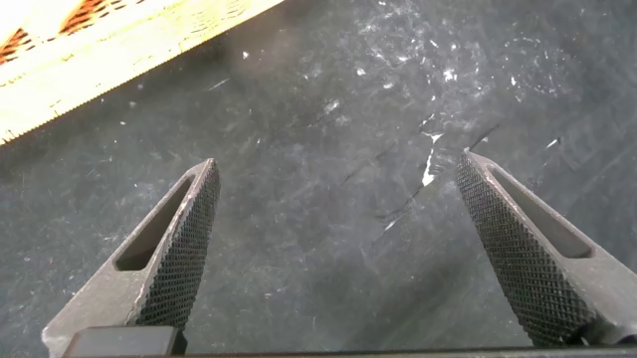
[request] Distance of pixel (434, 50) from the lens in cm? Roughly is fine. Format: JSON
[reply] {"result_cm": 32}
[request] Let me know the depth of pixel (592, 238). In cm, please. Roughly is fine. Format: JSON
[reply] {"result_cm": 33}
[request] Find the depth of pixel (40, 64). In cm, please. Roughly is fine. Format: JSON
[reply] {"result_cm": 19}
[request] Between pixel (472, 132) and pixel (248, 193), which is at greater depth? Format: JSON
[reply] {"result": "pixel (472, 132)"}
